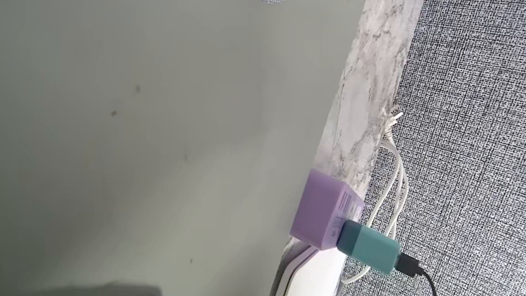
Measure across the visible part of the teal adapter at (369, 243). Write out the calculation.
Physical size ≈ 2.8 cm
Opposite edges: (361, 262), (376, 231)
Size in the image = √((376 - 361)² + (262 - 231)²) = 34 px
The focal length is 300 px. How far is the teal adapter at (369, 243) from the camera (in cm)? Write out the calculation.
Distance = focal length × physical size / size in the image = 300 × 2.8 / 34 = 24.7 cm
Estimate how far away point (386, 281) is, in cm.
66.6
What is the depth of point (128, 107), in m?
0.061
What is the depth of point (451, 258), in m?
0.600
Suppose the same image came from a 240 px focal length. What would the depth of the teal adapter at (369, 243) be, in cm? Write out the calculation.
Distance = focal length × physical size / size in the image = 240 × 2.8 / 34 = 19.8 cm
